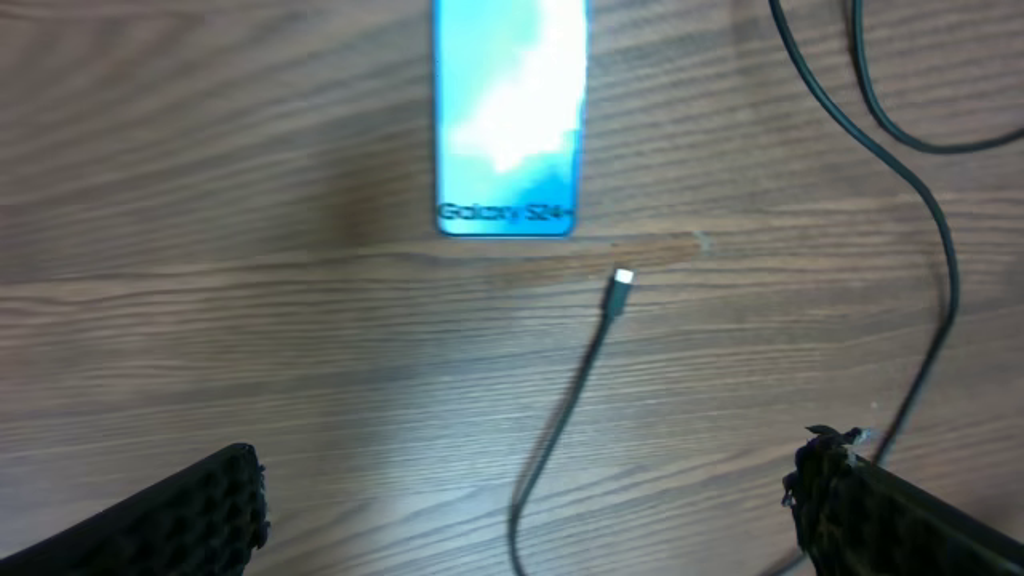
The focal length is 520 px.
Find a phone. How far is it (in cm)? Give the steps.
Position in the image: (509, 42)
Edge pixels: (436, 118), (583, 118)
Size in the image = 583 - 436 = 147 px
Physical size: about 7.7 cm
Distance from the camera = focal length * physical size / size in the image = 520 * 7.7 / 147 = 27.2 cm
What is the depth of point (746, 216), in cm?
30.2
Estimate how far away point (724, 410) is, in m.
0.34
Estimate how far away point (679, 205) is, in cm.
29.7
